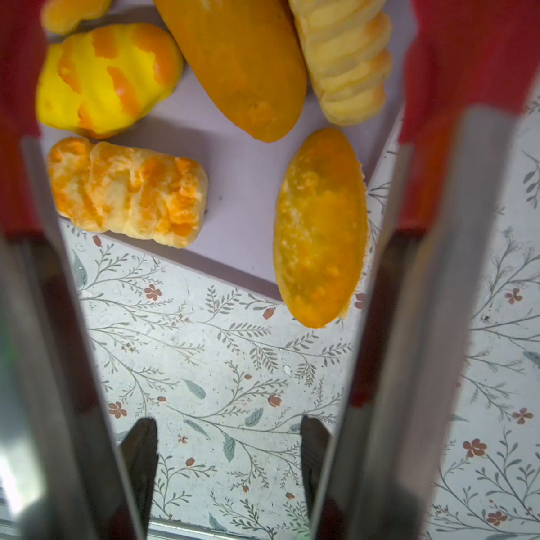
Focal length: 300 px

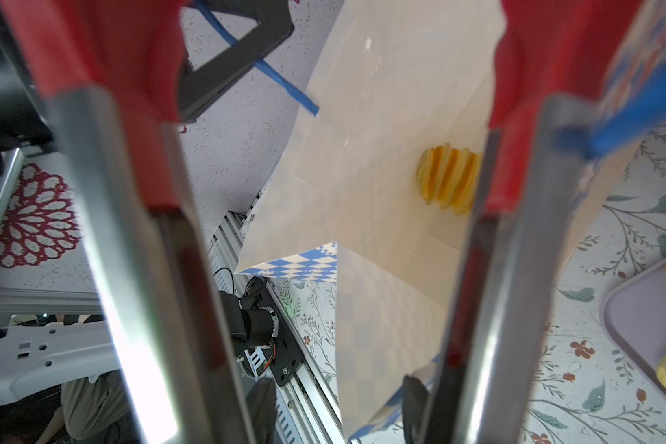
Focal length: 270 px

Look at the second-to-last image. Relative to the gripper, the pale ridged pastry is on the left.
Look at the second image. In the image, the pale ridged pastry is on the right.
